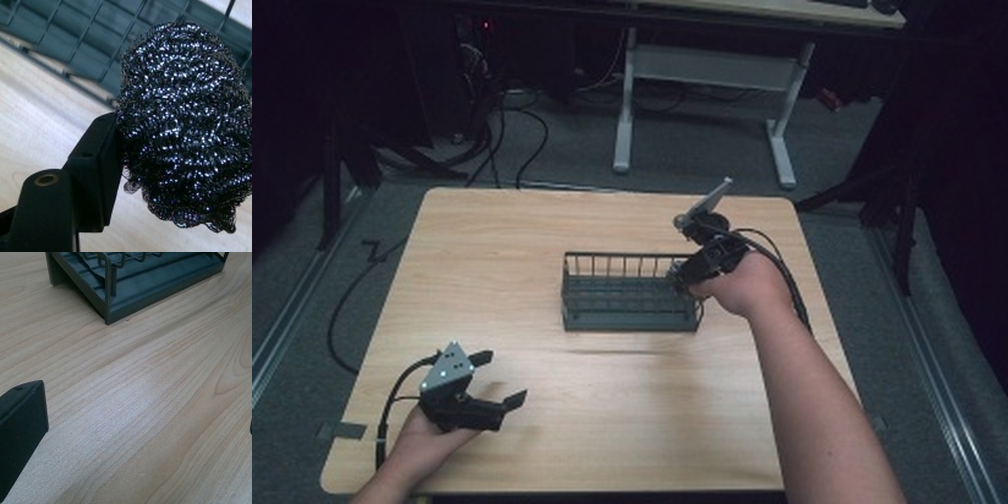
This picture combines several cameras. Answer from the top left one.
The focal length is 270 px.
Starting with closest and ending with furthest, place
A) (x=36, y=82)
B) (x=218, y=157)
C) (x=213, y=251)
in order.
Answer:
(x=218, y=157) < (x=213, y=251) < (x=36, y=82)

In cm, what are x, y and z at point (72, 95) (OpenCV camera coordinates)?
(-4.6, -2.7, 24.8)

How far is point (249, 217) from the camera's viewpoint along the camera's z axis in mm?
216

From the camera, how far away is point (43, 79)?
254 mm

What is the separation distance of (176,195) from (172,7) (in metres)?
0.157

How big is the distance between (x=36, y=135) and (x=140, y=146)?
20.3 cm

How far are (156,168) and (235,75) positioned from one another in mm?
34

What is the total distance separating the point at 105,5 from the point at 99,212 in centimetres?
17.2

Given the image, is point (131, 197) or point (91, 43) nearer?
point (91, 43)

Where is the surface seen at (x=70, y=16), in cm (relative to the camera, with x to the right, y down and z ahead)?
(-4.3, -8.7, 21.7)

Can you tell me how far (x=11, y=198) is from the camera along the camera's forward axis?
0.882 feet

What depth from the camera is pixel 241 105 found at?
0.069m

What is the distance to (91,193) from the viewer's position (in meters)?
0.073

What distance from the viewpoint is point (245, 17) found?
0.684 ft

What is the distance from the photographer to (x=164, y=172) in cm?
7.1

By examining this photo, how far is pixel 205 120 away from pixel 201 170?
0.013 metres

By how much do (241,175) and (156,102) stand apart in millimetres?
30

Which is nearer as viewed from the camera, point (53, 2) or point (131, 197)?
point (53, 2)

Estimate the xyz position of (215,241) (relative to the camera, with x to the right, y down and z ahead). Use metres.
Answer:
(0.079, 0.101, 0.224)

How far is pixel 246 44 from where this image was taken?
0.174 m

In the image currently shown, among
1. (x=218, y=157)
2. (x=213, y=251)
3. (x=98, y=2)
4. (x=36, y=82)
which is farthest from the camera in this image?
(x=36, y=82)

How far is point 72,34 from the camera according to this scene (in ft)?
0.725

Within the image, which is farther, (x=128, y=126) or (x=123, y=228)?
(x=123, y=228)
